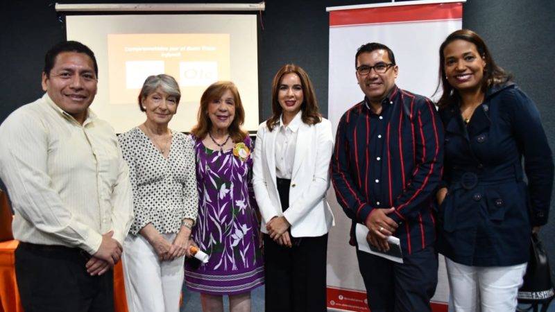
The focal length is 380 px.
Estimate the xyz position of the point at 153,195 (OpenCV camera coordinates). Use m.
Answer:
(-0.64, 0.20, 1.97)

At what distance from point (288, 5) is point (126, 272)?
3120 mm

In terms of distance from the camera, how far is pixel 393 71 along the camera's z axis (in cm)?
193

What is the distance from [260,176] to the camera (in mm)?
2256

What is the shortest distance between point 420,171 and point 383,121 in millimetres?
301

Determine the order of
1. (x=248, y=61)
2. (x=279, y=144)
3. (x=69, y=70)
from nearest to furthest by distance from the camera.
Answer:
(x=69, y=70)
(x=279, y=144)
(x=248, y=61)

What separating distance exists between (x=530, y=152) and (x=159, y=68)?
3.38 m

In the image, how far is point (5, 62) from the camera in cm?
416

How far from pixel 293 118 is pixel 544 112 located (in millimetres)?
2064

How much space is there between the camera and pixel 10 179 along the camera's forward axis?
1.38 meters

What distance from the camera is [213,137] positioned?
228cm

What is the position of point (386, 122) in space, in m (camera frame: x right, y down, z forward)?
(0.54, -0.17, 1.89)

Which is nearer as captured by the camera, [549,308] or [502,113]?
[502,113]

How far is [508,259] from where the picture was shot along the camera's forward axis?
1.65 m

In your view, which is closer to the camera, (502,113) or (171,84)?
(502,113)

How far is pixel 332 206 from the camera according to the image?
3172 mm

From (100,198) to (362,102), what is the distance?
1.34 m

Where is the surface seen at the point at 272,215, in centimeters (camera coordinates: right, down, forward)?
(-3, 34, 215)

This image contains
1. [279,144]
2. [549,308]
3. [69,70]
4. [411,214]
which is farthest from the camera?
[549,308]

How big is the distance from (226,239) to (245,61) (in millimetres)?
2319

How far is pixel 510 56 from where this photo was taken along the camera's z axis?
3.12 m

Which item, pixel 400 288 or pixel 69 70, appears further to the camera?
pixel 400 288

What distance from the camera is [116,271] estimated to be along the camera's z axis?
8.25 ft
